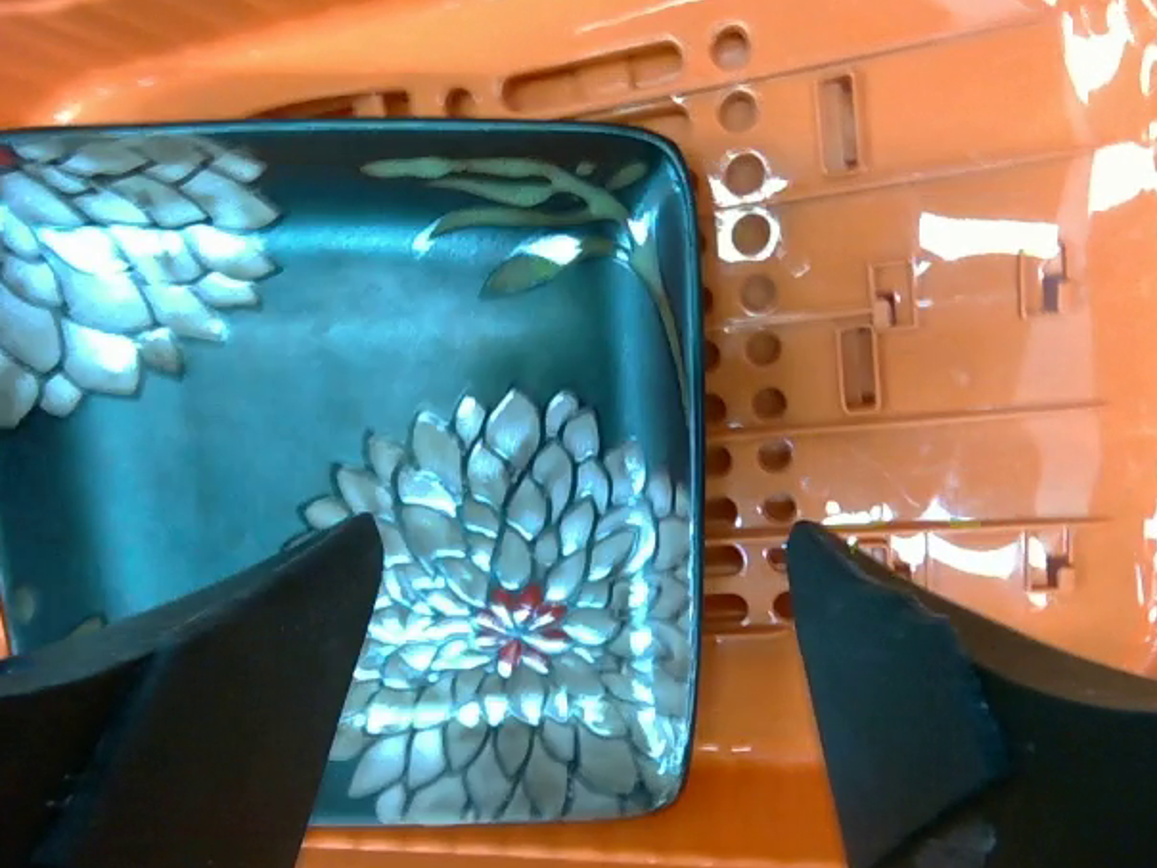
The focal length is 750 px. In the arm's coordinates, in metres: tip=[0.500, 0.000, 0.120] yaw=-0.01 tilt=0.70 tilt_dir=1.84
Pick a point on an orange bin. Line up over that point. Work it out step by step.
Orange bin: at (960, 181)
Where the gripper would land: (641, 465)
Offset right in the image ≈ 0.078 m
Offset up in the image ≈ 0.076 m
Image right, in the arm's axes = (cos(yaw), sin(yaw)) = (cos(-0.01), sin(-0.01)) = (1.000, -0.010)
Image up, in the arm's axes = (-sin(yaw), cos(yaw)) = (0.010, 1.000)
Move = offset right · image right + offset up · image up = 0.078 · (1.000, -0.010) + 0.076 · (0.010, 1.000) = (0.079, 0.075) m
Target = tip + move = (0.500, 0.000) + (0.079, 0.075) = (0.579, 0.075) m
Length of the move = √(0.079² + 0.075²) = 0.109 m
Lined up before the move (within 0.02 m)? 0.109 ≥ 0.02, so no
